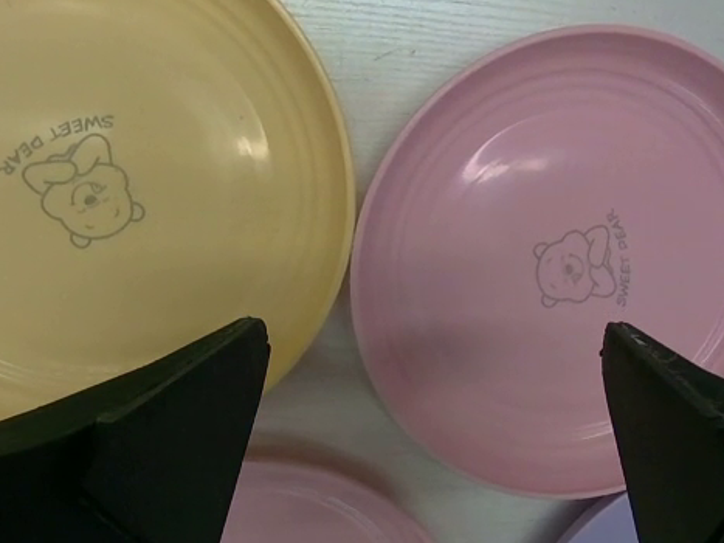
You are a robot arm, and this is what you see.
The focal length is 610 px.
fingers to the pink plate @ [594, 179] forward along the gripper's axis (inches):
4.5
the yellow plate @ [163, 182] distance (gripper tips) (inches):
5.6
the pink plate @ [594, 179] horizontal side vs hand:
right
